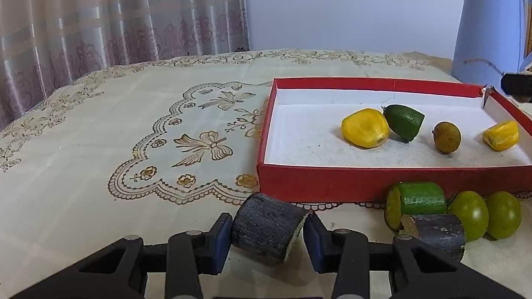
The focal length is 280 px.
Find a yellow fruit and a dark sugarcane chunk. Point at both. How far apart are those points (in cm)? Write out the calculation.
Yellow fruit: pixel (365, 129), depth ≈ 25.2 cm
Dark sugarcane chunk: pixel (267, 224), depth ≈ 13.3 cm
Gap in the image plane ≈ 10.7 cm
Depth gap = 25.2 - 13.3 = 11.9 cm
Total distance = √(gap in the image plane² + depth gap²) = √(10.7² + 11.9²) = 16.0 cm
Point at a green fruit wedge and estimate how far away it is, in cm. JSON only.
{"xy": [422, 197], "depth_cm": 16.0}
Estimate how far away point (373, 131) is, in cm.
24.9
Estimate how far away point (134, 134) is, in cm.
31.9
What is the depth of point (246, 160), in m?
0.255
